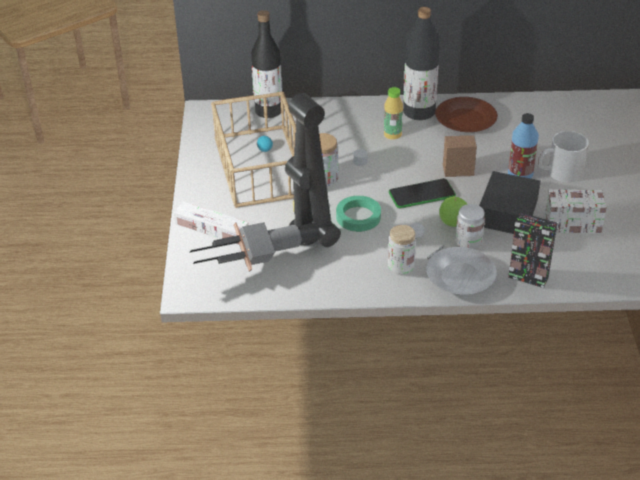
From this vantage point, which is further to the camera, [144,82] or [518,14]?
[144,82]

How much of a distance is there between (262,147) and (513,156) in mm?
641

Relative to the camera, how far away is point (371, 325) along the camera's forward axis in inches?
140.94

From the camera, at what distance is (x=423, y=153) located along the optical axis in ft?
9.519

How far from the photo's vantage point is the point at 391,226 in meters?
2.686

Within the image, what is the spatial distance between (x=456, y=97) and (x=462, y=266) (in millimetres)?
667

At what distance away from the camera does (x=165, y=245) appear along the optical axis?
3885mm

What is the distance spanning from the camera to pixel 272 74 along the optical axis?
2942 mm

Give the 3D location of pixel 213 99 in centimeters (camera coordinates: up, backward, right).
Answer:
(39.9, -317.0, -30.2)

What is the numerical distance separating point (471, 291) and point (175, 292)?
66.6cm

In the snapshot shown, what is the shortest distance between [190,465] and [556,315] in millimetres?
1272

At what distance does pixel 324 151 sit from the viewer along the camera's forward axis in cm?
272.7

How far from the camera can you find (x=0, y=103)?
14.946 ft

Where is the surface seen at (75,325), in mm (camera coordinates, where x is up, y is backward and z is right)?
(-276, -3600, -789)

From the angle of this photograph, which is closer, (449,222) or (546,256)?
(546,256)

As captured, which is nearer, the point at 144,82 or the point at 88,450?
the point at 88,450

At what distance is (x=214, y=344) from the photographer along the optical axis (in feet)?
11.575

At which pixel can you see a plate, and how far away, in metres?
(466,114), 3.022 metres
